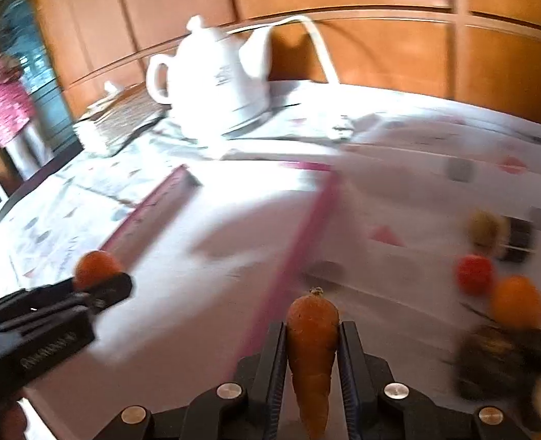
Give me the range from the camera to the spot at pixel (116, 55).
around 78.5 cm

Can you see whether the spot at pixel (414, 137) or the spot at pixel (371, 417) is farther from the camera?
the spot at pixel (414, 137)

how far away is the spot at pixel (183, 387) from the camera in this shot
around 17.9 cm

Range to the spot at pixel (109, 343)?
around 21.9 cm

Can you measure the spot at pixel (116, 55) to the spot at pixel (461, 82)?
around 91.0 cm

